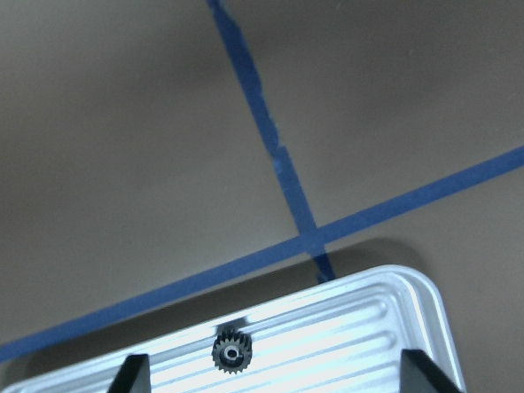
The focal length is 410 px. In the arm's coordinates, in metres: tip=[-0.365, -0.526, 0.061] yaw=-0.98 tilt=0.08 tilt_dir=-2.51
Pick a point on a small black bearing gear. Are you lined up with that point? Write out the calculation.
Small black bearing gear: pixel (233, 345)
Going straight down, the gripper lands at: (263, 294)
Error right in the image ≈ -0.017 m
Error up in the image ≈ -0.024 m
Image right, in the arm's axes = (cos(yaw), sin(yaw)) = (cos(-0.98), sin(-0.98)) = (0.557, -0.830)
Image up, in the arm's axes = (-sin(yaw), cos(yaw)) = (0.830, 0.557)
Move = error right · image right + error up · image up = -0.017 · (0.557, -0.830) + (-0.024) · (0.830, 0.557) = (-0.029, 0.001) m
Goal = tip + move = (-0.365, -0.526) + (-0.029, 0.001) = (-0.394, -0.525) m
Distance to move = √((-0.029)² + 0.001²) = 0.029 m
Lined up (within 0.02 m)? 0.029 ≥ 0.02, so no
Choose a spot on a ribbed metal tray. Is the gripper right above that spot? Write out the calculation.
Ribbed metal tray: pixel (330, 341)
Going straight down, the gripper lands at: (263, 294)
Error right in the image ≈ 0.037 m
Error up in the image ≈ -0.027 m
Image right, in the arm's axes = (cos(yaw), sin(yaw)) = (cos(-0.98), sin(-0.98)) = (0.557, -0.830)
Image up, in the arm's axes = (-sin(yaw), cos(yaw)) = (0.830, 0.557)
Move = error right · image right + error up · image up = 0.037 · (0.557, -0.830) + (-0.027) · (0.830, 0.557) = (-0.002, -0.046) m
Goal = tip + move = (-0.365, -0.526) + (-0.002, -0.046) = (-0.367, -0.572) m
Distance to move = √((-0.002)² + (-0.046)²) = 0.046 m
Lined up (within 0.02 m)? 0.046 ≥ 0.02, so no
